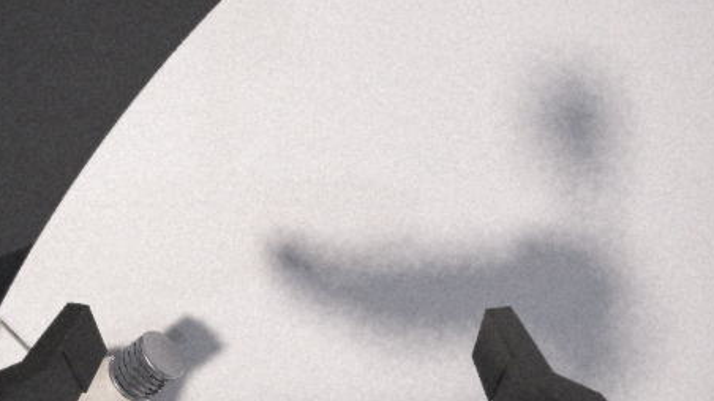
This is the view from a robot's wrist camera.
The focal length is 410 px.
Q: tool tip to the bulb, distance please
Measure in millimeters. A rough figure will do. Say it as you would aloud.
A: one hundred six millimetres
Q: How far does the surface at [207, 277] sit to either side of the jaws in millimeters? A rough figure will do. Say it as you would aloud.
A: forty-two millimetres left
Q: Shift the hand to face the surface at [503, 49]: how much over and up or down in millimeters? A rough figure will do. Say it as you would aloud.
A: ninety-seven millimetres right and sixty-six millimetres up
Q: depth from camera for the surface at [503, 49]
Measure in millimeters. A rough figure will do. Say it as you would aloud.
A: one hundred seventy-four millimetres
Q: Quick check: fingertips to the surface at [207, 277], along the approach axis, how far in millimeters? A rough figure will do. Say it as you would aloud.
A: seventy-five millimetres
